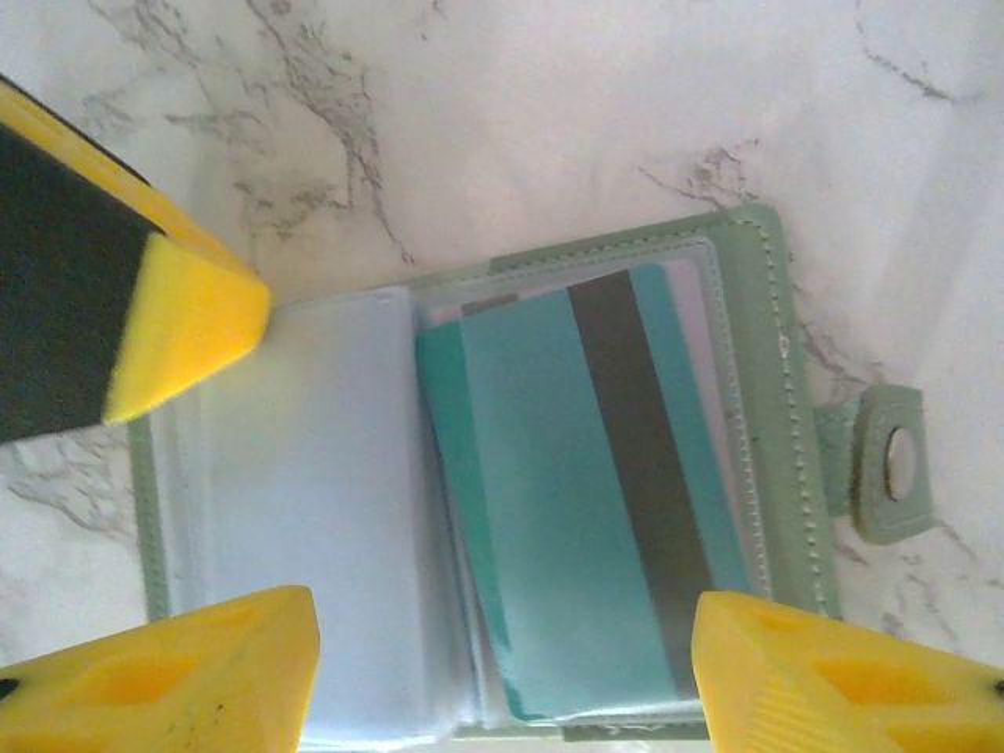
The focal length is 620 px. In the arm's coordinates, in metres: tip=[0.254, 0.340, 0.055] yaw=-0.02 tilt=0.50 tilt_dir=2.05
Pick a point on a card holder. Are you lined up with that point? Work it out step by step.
Card holder: pixel (231, 424)
Where the gripper would land: (547, 561)
Gap right in the image ≈ -0.072 m
Gap up in the image ≈ 0.028 m
Image right, in the arm's axes = (cos(yaw), sin(yaw)) = (cos(-0.02), sin(-0.02)) = (1.000, -0.020)
Image up, in the arm's axes = (-sin(yaw), cos(yaw)) = (0.020, 1.000)
Move = gap right × image right + gap up × image up = -0.072 × (1.000, -0.020) + 0.028 × (0.020, 1.000) = (-0.071, 0.029) m
Target = tip + move = (0.254, 0.340) + (-0.071, 0.029) = (0.183, 0.369) m
Distance to move = √((-0.071)² + 0.029²) = 0.077 m
Lined up (within 0.02 m)? 0.077 ≥ 0.02, so no
